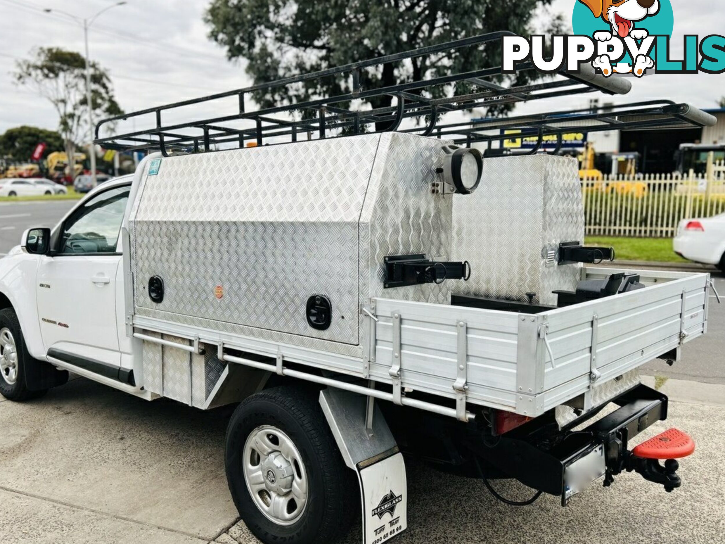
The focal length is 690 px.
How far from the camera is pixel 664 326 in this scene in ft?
11.5

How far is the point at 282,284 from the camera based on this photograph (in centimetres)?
331

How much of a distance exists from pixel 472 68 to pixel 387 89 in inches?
491

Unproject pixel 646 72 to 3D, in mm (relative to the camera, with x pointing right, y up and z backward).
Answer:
(3709, 2604, -9085)

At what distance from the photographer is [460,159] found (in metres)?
3.23

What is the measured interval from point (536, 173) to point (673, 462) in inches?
71.2

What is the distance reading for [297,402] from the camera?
3188 mm

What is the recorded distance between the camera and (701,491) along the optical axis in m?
3.97

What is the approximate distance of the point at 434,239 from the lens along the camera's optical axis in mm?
3398

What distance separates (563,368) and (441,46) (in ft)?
4.50

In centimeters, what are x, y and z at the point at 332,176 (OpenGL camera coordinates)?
(-14, 44, -319)

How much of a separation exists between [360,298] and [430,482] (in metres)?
1.61

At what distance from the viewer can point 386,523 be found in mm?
3042

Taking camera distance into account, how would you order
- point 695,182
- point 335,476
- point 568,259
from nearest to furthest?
point 335,476 → point 568,259 → point 695,182

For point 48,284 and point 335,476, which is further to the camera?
point 48,284

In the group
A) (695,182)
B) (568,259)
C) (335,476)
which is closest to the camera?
(335,476)

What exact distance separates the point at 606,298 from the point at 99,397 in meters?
4.33

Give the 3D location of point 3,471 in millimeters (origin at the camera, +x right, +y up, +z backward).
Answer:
(-2238, -1242, -4227)

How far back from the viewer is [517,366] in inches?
97.1

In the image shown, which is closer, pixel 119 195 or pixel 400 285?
pixel 400 285

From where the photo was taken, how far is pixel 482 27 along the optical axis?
1526 centimetres

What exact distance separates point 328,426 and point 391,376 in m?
0.49

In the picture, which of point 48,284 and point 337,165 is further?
point 48,284
